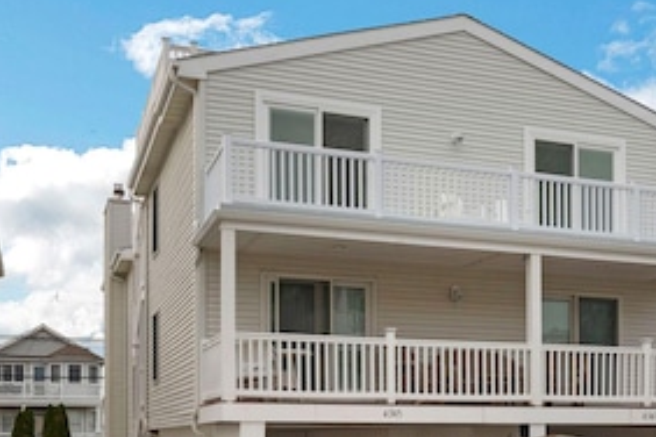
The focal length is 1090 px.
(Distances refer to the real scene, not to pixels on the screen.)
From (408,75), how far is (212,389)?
6263 millimetres

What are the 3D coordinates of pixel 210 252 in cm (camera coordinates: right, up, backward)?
(-166, -50, -1607)

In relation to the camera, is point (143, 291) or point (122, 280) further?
point (122, 280)

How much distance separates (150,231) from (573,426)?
34.9 feet

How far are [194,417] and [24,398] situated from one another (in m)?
53.8

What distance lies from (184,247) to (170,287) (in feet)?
6.42

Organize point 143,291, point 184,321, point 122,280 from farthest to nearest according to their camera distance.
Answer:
point 122,280, point 143,291, point 184,321

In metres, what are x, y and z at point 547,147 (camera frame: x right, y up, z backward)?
(3.74, 1.22, -18.41)

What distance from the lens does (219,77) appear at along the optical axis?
16.5 metres

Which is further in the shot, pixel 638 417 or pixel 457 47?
pixel 457 47

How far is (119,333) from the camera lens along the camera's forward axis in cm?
3061

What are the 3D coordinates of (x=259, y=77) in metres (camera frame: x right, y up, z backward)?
(-0.99, 2.09, -16.79)

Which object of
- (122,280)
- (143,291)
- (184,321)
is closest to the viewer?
(184,321)

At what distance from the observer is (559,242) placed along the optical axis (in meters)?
15.3

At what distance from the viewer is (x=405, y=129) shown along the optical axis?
17.5 metres

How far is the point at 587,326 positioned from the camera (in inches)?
711

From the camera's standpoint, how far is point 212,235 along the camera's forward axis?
15.0 meters

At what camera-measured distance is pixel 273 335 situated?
45.1 ft

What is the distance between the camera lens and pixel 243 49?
54.4 ft

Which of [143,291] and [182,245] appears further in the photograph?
[143,291]

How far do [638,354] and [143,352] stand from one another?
11.9 m

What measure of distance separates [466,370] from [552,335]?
365 centimetres

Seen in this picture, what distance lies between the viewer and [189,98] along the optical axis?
56.9ft
